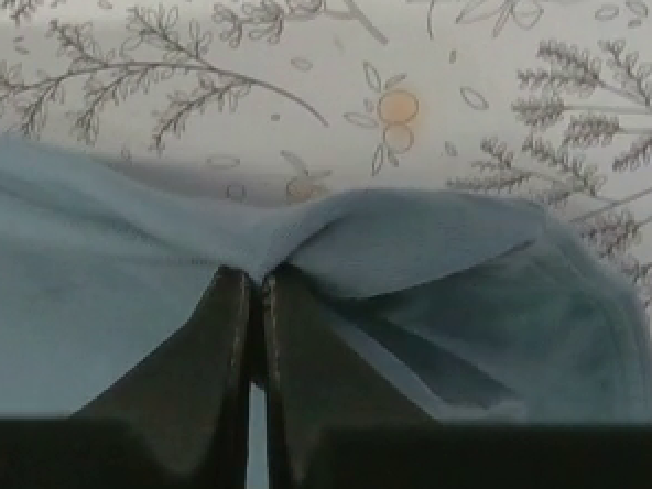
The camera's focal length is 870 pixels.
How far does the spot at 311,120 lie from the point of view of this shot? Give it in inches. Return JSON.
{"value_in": 11.3}
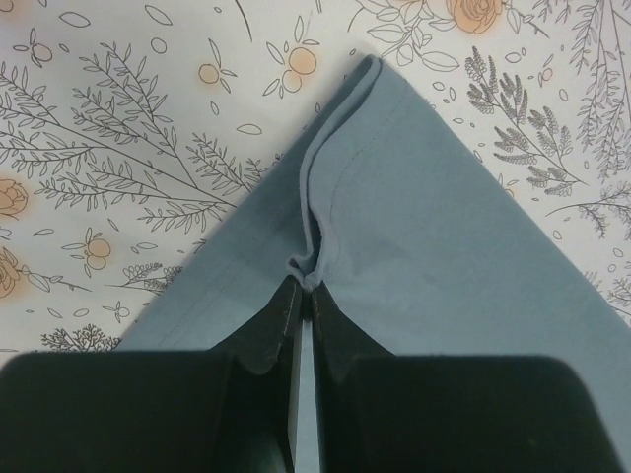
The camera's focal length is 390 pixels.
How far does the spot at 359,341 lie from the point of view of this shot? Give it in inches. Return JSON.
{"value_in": 3.4}
